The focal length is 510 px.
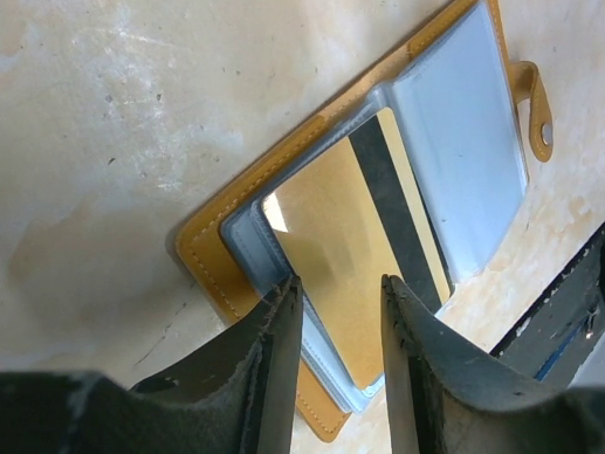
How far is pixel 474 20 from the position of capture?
18.0cm

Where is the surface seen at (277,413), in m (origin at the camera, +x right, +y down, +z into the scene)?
(-0.005, 0.036, 0.099)

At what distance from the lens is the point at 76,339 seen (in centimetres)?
12.3

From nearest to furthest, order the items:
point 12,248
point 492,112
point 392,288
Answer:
point 12,248
point 392,288
point 492,112

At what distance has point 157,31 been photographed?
0.115m

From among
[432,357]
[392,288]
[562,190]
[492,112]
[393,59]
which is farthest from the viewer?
[562,190]

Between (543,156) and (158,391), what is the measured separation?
0.221 meters

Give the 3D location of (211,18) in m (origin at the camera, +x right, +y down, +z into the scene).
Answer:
(-0.022, -0.050, 0.123)

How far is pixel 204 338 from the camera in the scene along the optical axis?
148 millimetres

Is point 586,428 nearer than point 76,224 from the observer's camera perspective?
Yes

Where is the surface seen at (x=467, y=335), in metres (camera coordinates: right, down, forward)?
(0.088, 0.058, 0.264)

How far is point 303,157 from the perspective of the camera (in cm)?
14.6

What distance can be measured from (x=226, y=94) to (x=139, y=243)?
0.044 meters

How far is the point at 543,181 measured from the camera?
27.9 centimetres

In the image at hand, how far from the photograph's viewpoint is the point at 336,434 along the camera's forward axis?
0.189m

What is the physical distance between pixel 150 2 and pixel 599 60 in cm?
27.9

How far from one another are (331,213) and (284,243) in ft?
0.058

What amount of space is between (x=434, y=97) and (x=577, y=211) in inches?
8.31

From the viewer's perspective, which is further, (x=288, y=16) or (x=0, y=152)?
(x=288, y=16)

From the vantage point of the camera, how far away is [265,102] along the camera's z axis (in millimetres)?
140

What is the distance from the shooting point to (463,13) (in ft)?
0.593

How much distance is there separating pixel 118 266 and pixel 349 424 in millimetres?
129

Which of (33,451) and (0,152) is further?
(0,152)
